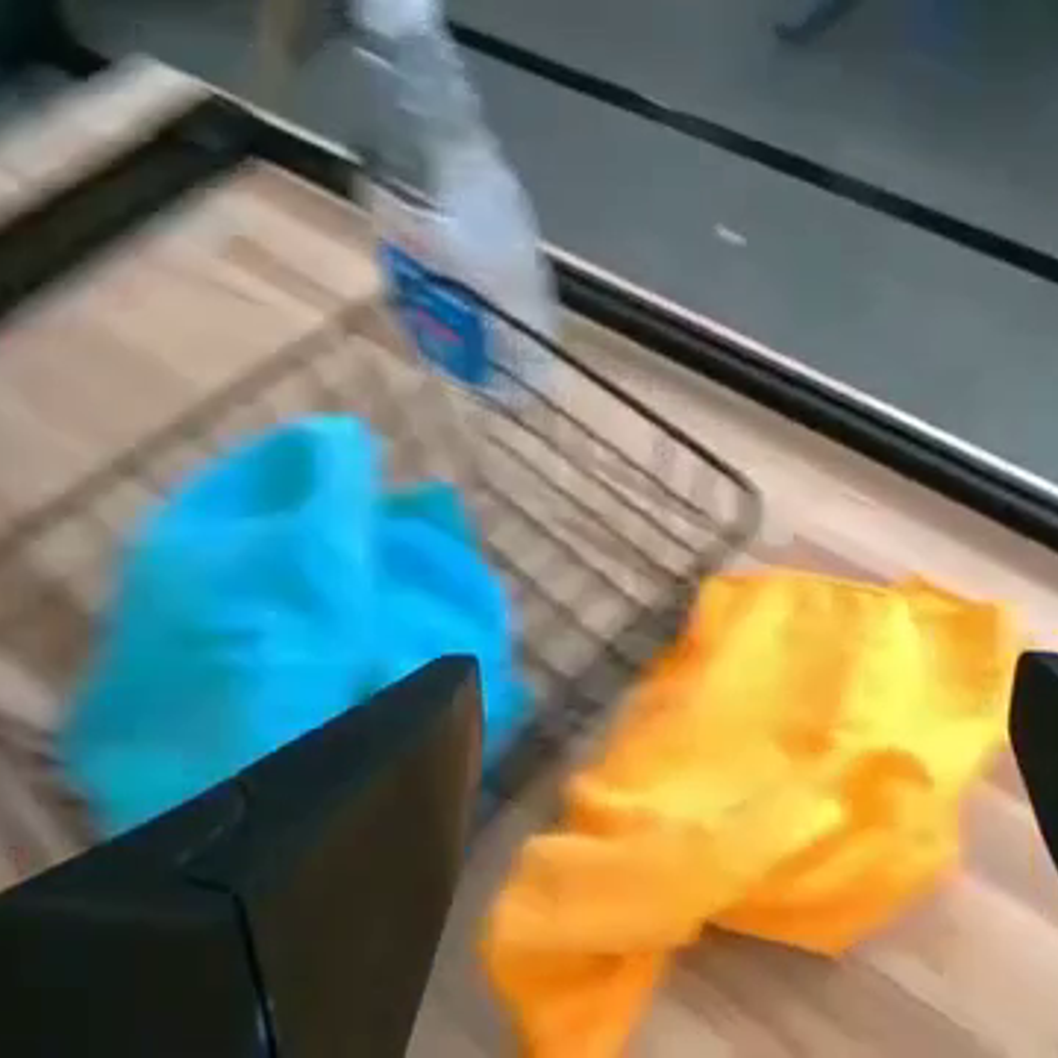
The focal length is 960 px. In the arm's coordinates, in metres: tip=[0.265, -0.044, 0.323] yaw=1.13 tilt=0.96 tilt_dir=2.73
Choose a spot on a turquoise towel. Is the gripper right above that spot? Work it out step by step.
Turquoise towel: pixel (310, 583)
Where the gripper would land: (731, 1044)
Offset right in the picture ≈ -0.165 m
Offset up in the picture ≈ 0.152 m
Picture right, in the arm's axes = (cos(yaw), sin(yaw)) = (cos(1.13), sin(1.13)) = (0.427, 0.904)
Picture up, in the arm's axes = (-sin(yaw), cos(yaw)) = (-0.904, 0.427)
Move = offset right * picture right + offset up * picture up = -0.165 * (0.427, 0.904) + 0.152 * (-0.904, 0.427) = (-0.208, -0.084) m
Target = tip + move = (0.265, -0.044) + (-0.208, -0.084) = (0.057, -0.128) m
Length of the move = sqrt((-0.208)^2 + (-0.084)^2) = 0.224 m
Lined up (within 0.02 m)? 0.224 >= 0.02, so no
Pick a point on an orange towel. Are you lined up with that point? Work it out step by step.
Orange towel: pixel (759, 824)
Where the gripper would land: (731, 1044)
Offset right in the picture ≈ 0.014 m
Offset up in the picture ≈ 0.075 m
Picture right, in the arm's axes = (cos(yaw), sin(yaw)) = (cos(1.13), sin(1.13)) = (0.427, 0.904)
Picture up, in the arm's axes = (-sin(yaw), cos(yaw)) = (-0.904, 0.427)
Move = offset right * picture right + offset up * picture up = 0.014 * (0.427, 0.904) + 0.075 * (-0.904, 0.427) = (-0.062, 0.045) m
Target = tip + move = (0.265, -0.044) + (-0.062, 0.045) = (0.203, 0.001) m
Length of the move = sqrt((-0.062)^2 + 0.045^2) = 0.077 m
Lined up (within 0.02 m)? 0.077 >= 0.02, so no
